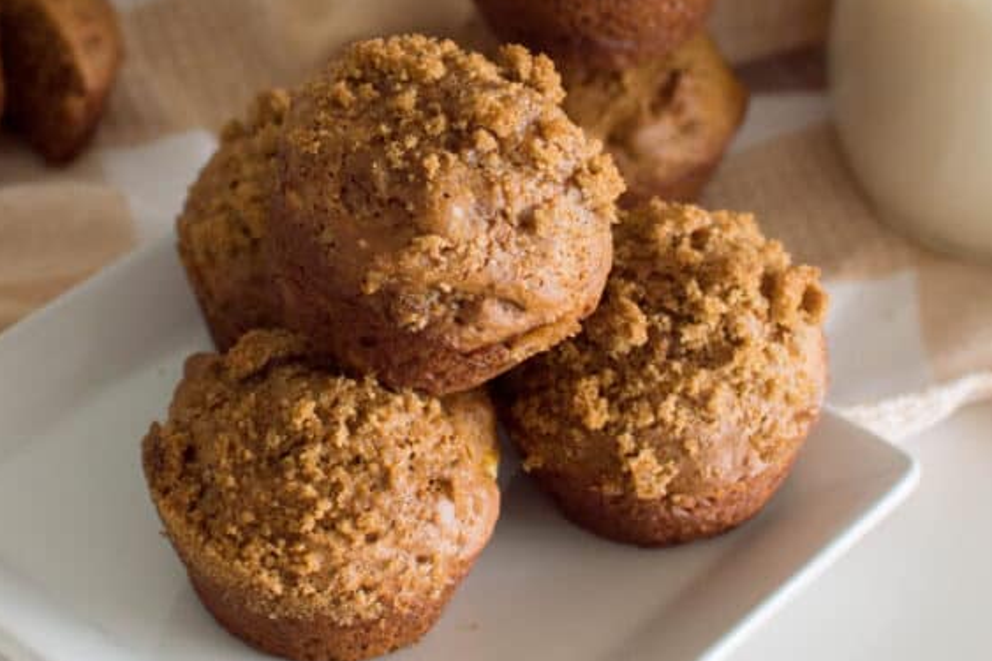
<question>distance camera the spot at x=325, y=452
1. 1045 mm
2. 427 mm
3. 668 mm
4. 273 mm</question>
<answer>3</answer>
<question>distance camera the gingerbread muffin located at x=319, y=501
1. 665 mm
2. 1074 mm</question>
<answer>1</answer>
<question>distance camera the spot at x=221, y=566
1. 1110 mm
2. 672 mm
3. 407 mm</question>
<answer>2</answer>
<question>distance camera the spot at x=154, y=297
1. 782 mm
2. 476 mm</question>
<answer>1</answer>
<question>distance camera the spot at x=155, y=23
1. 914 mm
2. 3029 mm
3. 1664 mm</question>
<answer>1</answer>
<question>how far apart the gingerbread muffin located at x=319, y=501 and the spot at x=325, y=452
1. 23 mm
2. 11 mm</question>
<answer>2</answer>
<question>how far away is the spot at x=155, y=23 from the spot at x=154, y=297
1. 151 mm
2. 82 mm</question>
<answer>1</answer>
